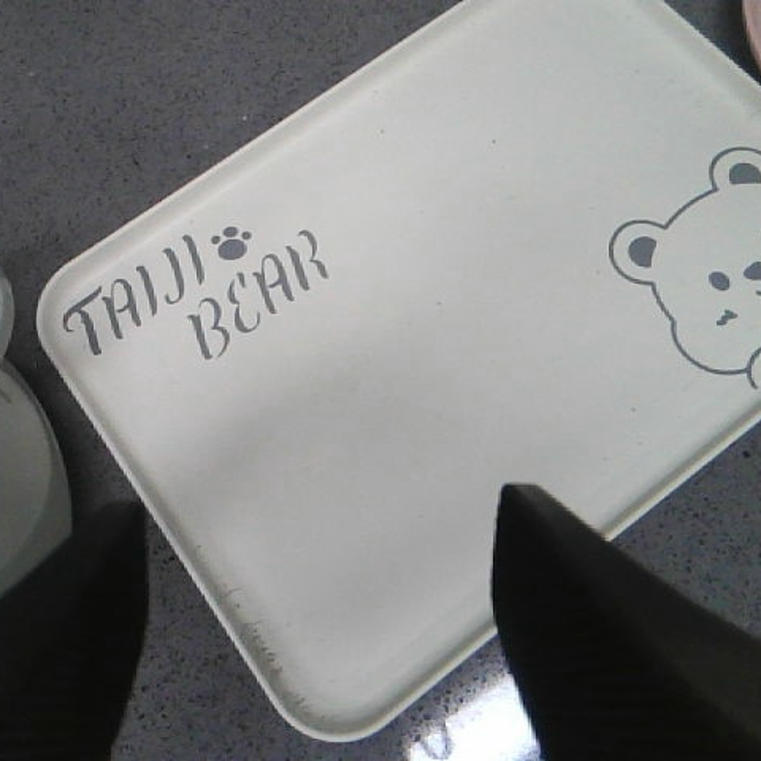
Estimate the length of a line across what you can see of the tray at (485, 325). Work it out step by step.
True size ≈ 26.9 cm
Edges: (329, 91), (621, 528)
Apparent size = √((621 - 329)² + (528 - 91)²) = 526 px
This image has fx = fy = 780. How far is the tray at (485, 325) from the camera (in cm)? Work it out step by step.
Depth = focal length × true size / apparent size = 780 × 26.9 / 526 = 39.9 cm
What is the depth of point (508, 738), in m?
0.337
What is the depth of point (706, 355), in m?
0.378
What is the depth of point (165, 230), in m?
0.421
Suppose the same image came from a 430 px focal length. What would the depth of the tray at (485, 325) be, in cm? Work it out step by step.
Depth = focal length × true size / apparent size = 430 × 26.9 / 526 = 22.0 cm
